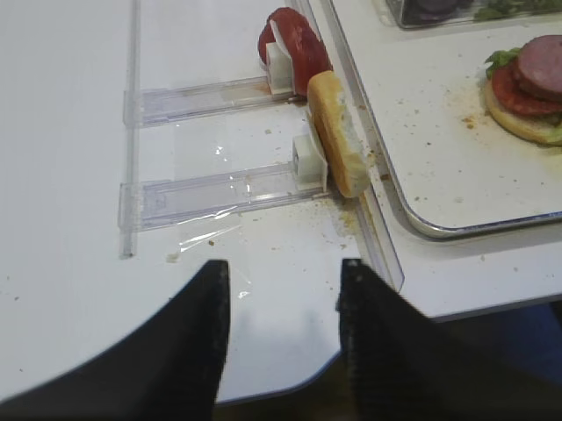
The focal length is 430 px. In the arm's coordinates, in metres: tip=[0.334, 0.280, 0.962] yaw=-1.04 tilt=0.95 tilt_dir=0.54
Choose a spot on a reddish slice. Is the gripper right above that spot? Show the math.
Reddish slice: at (515, 100)
Spot straight below the gripper: (287, 384)
Error right in the image ≈ 0.179 m
Error up in the image ≈ 0.193 m
Image right, in the arm's axes = (cos(yaw), sin(yaw)) = (cos(-1.04), sin(-1.04)) = (0.506, -0.862)
Image up, in the arm's axes = (-sin(yaw), cos(yaw)) = (0.862, 0.506)
Move = error right * image right + error up * image up = 0.179 * (0.506, -0.862) + 0.193 * (0.862, 0.506) = (0.257, -0.057) m
Target = tip + move = (0.334, 0.280) + (0.257, -0.057) = (0.591, 0.223) m
Length of the move = sqrt(0.257^2 + (-0.057)^2) = 0.263 m
Lined up (within 0.02 m)? 0.263 >= 0.02, so no
